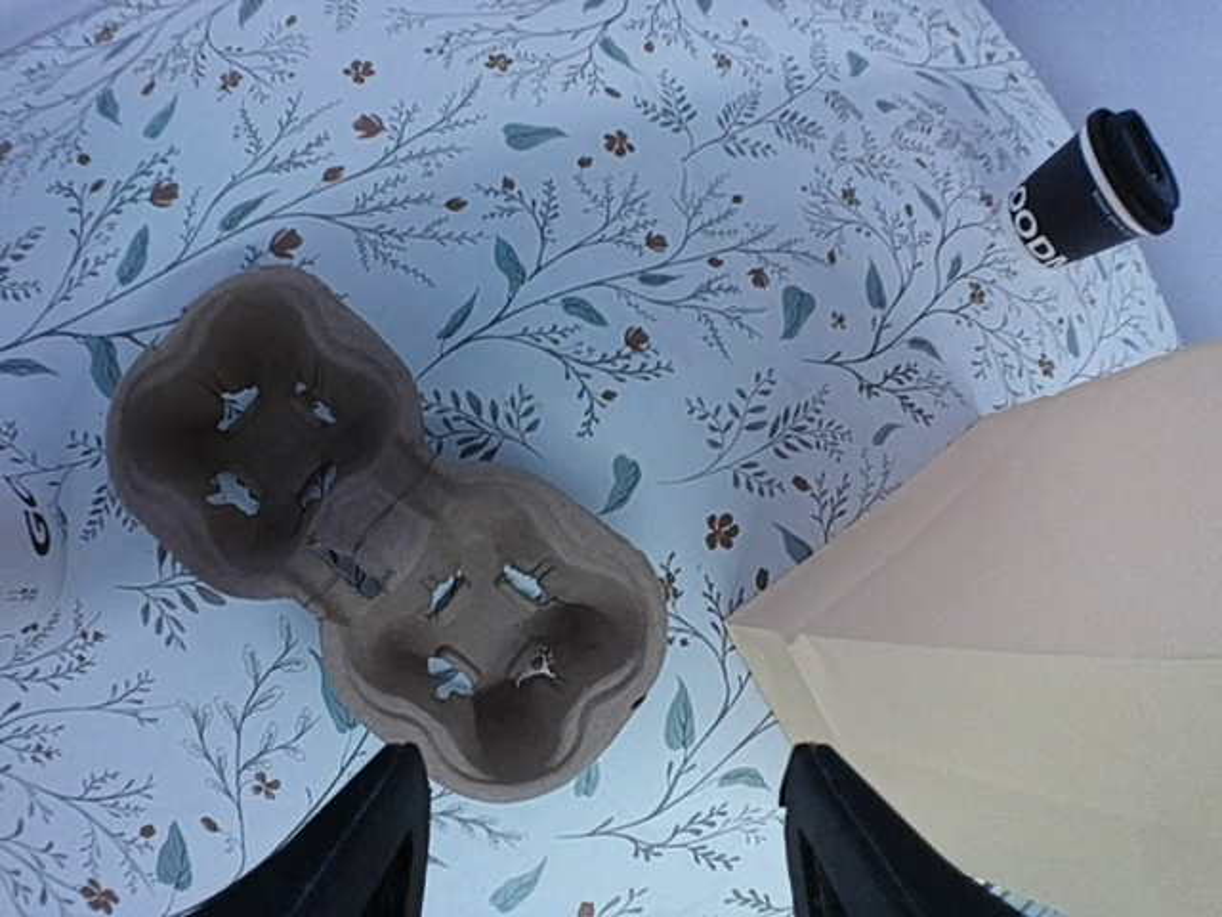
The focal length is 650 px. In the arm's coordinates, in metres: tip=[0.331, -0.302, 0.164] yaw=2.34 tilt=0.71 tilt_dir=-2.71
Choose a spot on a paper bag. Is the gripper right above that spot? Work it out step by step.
Paper bag: at (1003, 644)
Spot straight below the gripper: (495, 666)
Offset right in the picture ≈ 0.097 m
Offset up in the picture ≈ 0.013 m
Picture right, in the arm's axes = (cos(yaw), sin(yaw)) = (cos(2.34), sin(2.34)) = (-0.696, 0.718)
Picture up, in the arm's axes = (-sin(yaw), cos(yaw)) = (-0.718, -0.696)
Move = offset right × picture right + offset up × picture up = 0.097 × (-0.696, 0.718) + 0.013 × (-0.718, -0.696) = (-0.077, 0.061) m
Goal = tip + move = (0.331, -0.302) + (-0.077, 0.061) = (0.254, -0.241) m
Distance to move = √((-0.077)² + 0.061²) = 0.098 m
Lined up (within 0.02 m)? 0.098 ≥ 0.02, so no
